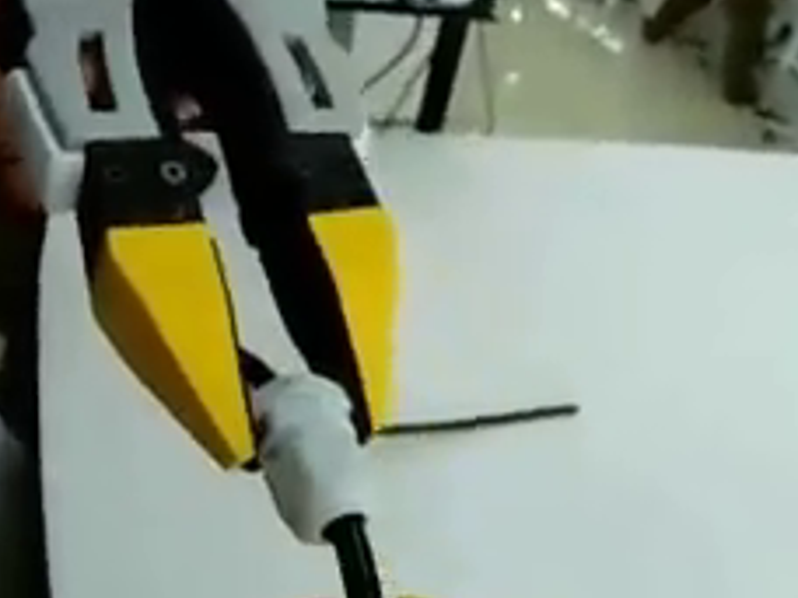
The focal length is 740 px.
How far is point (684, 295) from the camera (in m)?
0.590
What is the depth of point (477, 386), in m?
0.463
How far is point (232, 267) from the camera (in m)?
0.508
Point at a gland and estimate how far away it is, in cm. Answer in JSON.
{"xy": [313, 466], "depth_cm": 13.2}
